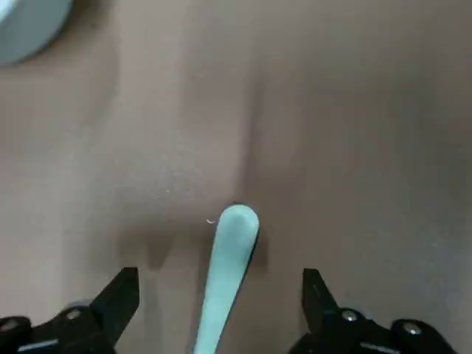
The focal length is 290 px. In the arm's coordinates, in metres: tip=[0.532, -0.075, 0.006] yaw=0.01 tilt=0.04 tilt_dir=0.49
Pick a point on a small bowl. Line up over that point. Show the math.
Small bowl: at (30, 22)
Where the gripper would land: (222, 273)
Gap right in the picture: about -0.079 m
Gap up in the picture: about 0.121 m
Picture right, in the arm's axes = (cos(yaw), sin(yaw)) = (cos(0.01), sin(0.01)) = (1.000, 0.010)
Picture up, in the arm's axes = (-sin(yaw), cos(yaw)) = (-0.010, 1.000)
Move = gap right * picture right + gap up * picture up = -0.079 * (1.000, 0.010) + 0.121 * (-0.010, 1.000) = (-0.080, 0.120) m
New position = tip + move = (0.532, -0.075) + (-0.080, 0.120) = (0.452, 0.045) m
Length of the move = sqrt((-0.080)^2 + 0.120^2) = 0.144 m
Lined up before moving (within 0.02 m)? 0.144 >= 0.02, so no
